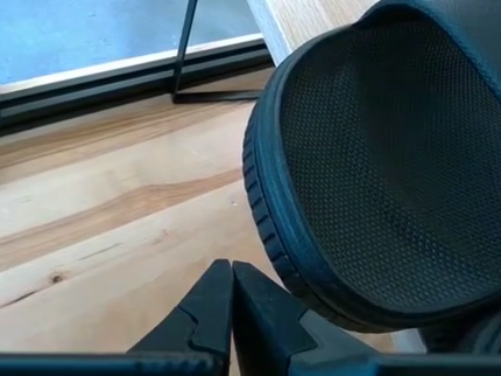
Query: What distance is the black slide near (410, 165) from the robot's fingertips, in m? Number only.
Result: 0.060
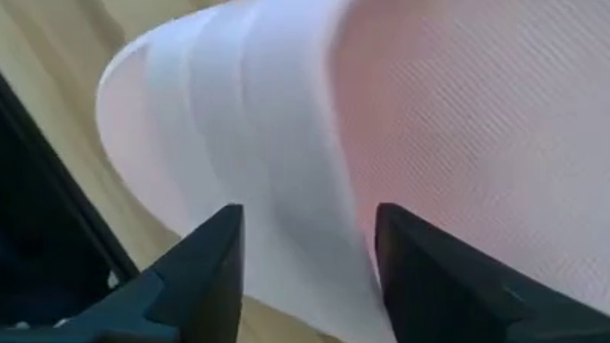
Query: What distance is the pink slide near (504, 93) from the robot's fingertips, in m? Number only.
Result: 0.060
